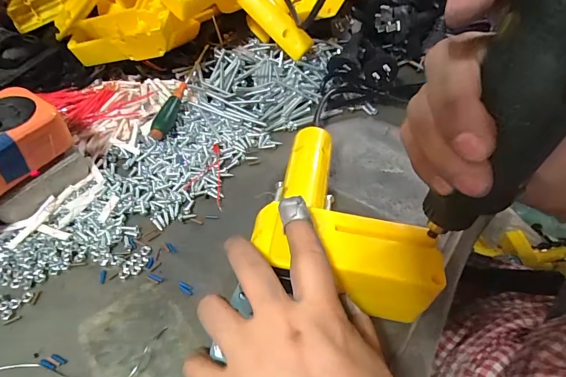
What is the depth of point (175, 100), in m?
0.357
